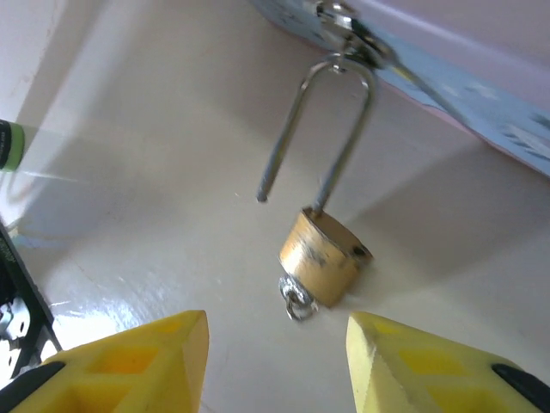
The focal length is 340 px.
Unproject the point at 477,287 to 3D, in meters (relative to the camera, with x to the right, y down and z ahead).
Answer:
(0.064, 0.025, 0.105)

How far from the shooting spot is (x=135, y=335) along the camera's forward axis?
0.076 meters

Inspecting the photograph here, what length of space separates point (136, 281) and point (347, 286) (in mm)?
141

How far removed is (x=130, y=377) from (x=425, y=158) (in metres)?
0.108

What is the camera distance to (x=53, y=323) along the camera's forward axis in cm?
26.2

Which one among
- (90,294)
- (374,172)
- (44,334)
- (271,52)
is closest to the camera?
(374,172)

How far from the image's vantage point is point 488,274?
104 mm

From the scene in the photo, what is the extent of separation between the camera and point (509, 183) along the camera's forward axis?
10.3 centimetres

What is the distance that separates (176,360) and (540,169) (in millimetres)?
107

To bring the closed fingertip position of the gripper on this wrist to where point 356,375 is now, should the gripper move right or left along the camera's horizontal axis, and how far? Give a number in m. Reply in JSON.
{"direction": "right", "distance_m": 0.020}

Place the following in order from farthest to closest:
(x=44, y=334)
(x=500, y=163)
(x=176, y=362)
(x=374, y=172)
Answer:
(x=44, y=334) > (x=374, y=172) > (x=500, y=163) > (x=176, y=362)

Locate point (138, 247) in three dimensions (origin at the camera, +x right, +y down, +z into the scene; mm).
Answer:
(-83, 25, 207)

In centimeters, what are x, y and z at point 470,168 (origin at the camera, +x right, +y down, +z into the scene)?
(6.4, -1.2, 10.9)

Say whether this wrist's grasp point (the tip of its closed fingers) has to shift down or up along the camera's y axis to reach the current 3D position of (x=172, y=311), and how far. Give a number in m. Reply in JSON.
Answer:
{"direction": "down", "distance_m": 0.024}

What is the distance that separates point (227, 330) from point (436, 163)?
11.7 centimetres

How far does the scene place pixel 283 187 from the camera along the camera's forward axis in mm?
150

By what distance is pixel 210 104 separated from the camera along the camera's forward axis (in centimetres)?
18.1

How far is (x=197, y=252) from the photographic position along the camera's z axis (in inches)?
6.99

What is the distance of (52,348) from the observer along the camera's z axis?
0.260 meters

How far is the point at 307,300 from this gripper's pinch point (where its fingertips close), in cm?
4.6

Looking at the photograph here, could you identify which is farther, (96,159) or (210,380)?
(96,159)

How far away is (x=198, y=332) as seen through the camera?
0.085 m

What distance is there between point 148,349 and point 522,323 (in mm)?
103

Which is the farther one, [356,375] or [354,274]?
[354,274]

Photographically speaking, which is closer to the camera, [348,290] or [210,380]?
[348,290]

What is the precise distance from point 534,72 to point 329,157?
0.097m

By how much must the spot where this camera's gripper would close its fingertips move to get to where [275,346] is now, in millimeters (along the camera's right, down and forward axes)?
(0, 27, 51)
